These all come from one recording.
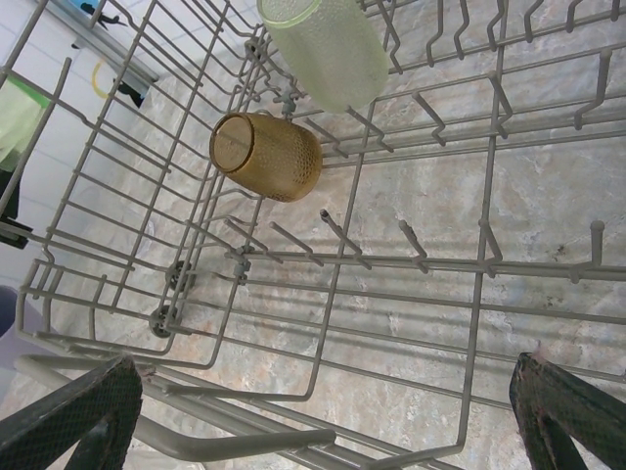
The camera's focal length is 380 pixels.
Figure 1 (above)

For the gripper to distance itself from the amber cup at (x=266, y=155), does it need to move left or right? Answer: right
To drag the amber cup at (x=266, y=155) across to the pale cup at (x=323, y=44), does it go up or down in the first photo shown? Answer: up
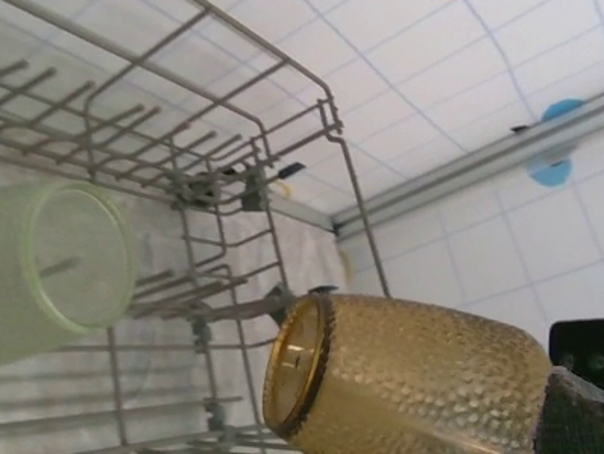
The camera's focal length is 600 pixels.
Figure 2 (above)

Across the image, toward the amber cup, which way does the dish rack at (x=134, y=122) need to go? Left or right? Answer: right
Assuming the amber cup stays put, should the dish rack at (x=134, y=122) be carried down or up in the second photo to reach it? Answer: down
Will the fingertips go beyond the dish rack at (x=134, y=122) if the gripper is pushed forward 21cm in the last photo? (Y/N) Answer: N
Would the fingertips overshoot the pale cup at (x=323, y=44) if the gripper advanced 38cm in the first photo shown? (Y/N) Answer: Y
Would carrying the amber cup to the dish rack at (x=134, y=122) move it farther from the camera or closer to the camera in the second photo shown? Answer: farther
